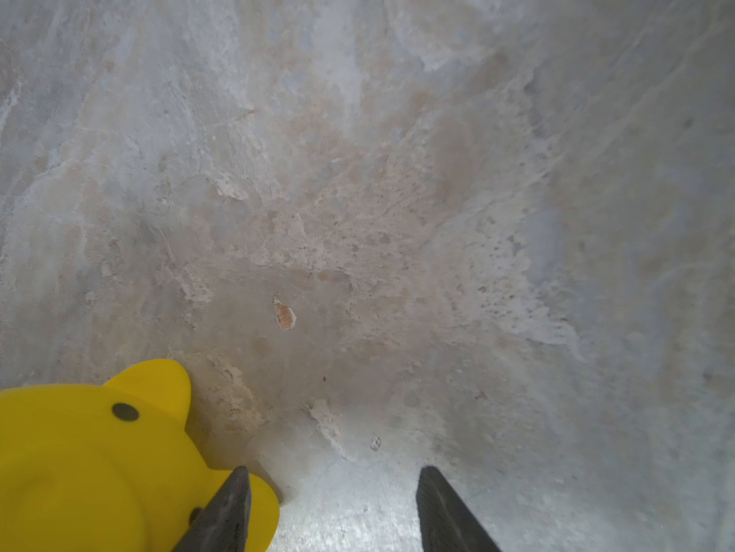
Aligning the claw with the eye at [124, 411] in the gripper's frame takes 0.071 m left and 0.009 m up.
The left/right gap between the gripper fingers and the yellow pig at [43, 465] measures 0.078 m left.
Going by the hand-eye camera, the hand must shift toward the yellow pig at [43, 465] up.
